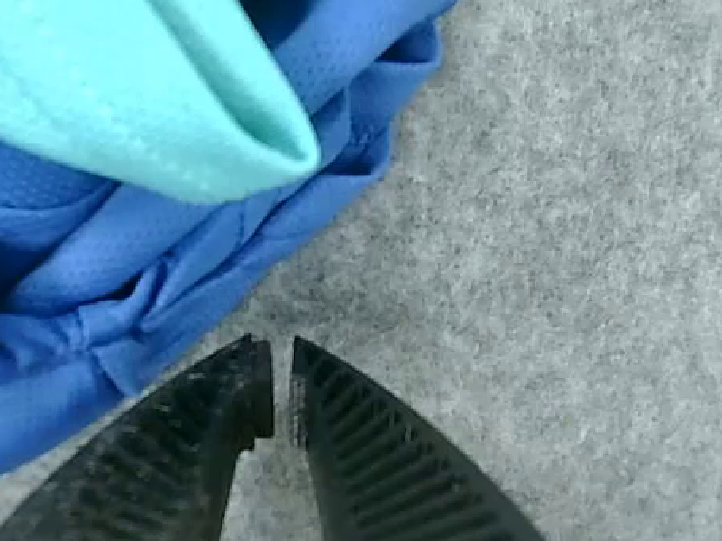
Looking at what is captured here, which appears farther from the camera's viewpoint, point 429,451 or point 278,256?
point 278,256

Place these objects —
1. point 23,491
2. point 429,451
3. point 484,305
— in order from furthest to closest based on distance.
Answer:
point 484,305
point 23,491
point 429,451

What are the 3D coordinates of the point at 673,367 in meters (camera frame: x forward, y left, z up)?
(0.159, -0.066, -0.021)

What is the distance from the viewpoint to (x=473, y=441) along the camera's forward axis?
14.8 centimetres

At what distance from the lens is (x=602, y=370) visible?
15.4 centimetres

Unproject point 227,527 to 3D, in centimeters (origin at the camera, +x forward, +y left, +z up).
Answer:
(13.4, 2.5, -4.8)

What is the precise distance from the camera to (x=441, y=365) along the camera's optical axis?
146mm

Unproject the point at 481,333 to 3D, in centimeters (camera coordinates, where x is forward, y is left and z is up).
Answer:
(14.8, -2.4, -1.3)

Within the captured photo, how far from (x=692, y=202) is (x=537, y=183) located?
36 mm

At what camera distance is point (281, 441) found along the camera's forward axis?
0.450ft

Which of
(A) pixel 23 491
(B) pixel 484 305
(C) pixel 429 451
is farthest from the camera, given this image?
(B) pixel 484 305

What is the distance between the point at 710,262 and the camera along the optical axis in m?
0.16

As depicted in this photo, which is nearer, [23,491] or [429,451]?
[429,451]

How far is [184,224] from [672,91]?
0.357 feet

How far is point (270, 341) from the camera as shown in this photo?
13.8 centimetres

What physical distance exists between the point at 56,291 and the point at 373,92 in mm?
66

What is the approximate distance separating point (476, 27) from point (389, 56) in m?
0.02

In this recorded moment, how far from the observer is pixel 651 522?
157 mm

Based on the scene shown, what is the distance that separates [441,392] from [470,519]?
56 mm

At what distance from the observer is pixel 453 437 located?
147 millimetres

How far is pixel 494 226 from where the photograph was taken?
0.15 metres
